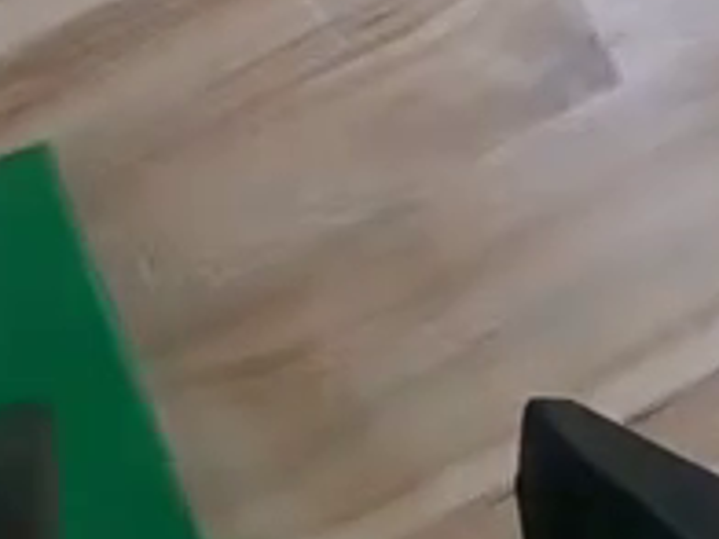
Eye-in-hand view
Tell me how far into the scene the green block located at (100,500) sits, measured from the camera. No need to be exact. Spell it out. Sixteen centimetres
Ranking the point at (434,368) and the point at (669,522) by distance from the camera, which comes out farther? The point at (434,368)
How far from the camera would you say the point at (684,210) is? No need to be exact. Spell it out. Nineteen centimetres
